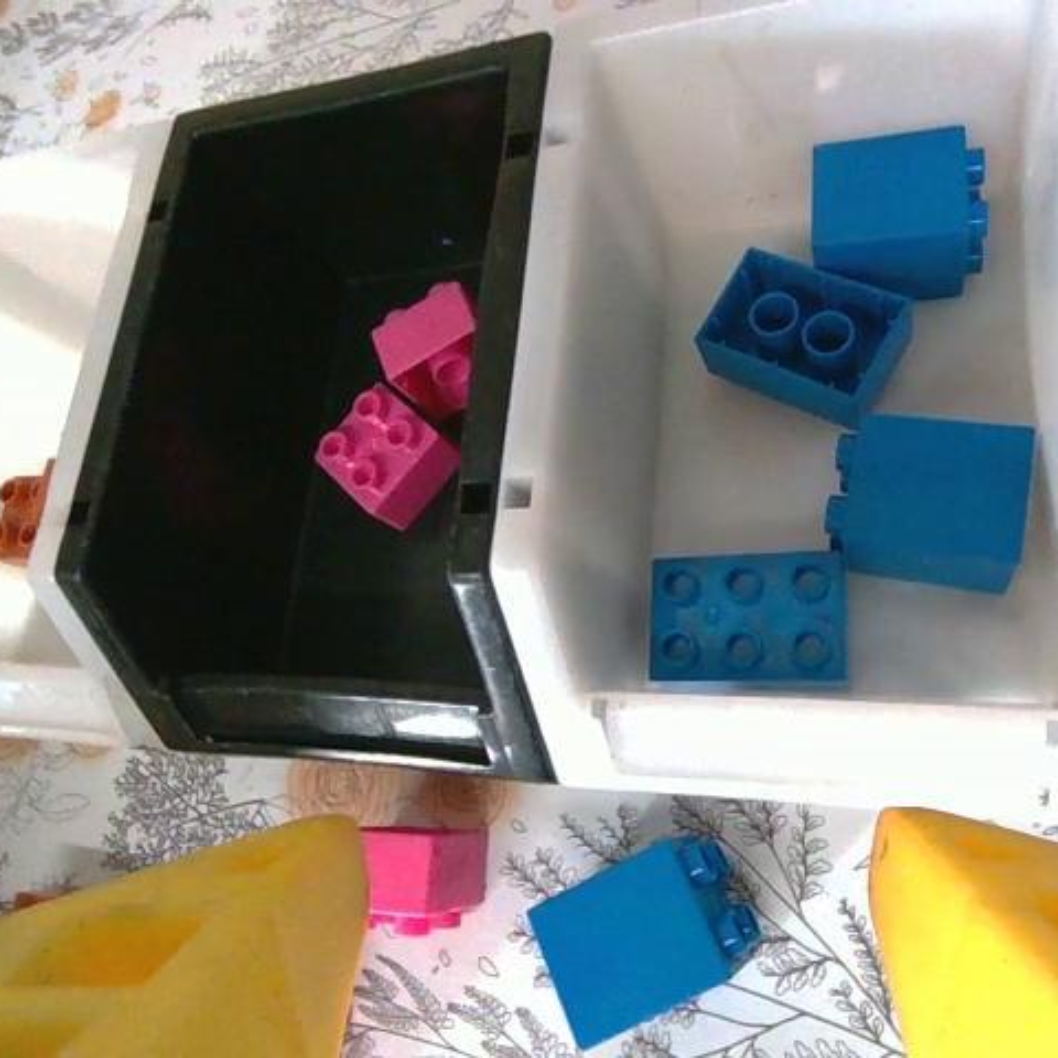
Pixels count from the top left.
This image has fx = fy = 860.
Operator: Report the longest visible dimension of the blue brick. [m] Reply in plain English.
Robot: The real-world length of the blue brick comes to approximately 0.046 m.
Operator: Distance, the blue brick @ [635, 937] to the black tray @ [338, 111]? [m] Reply in plain English.
Robot: Measured point to point, the blue brick and the black tray are 0.223 m apart.
